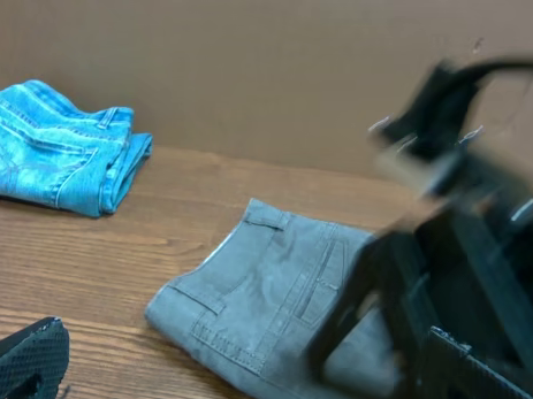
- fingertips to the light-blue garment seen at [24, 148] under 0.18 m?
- No.
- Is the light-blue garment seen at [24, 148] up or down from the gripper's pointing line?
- Down.
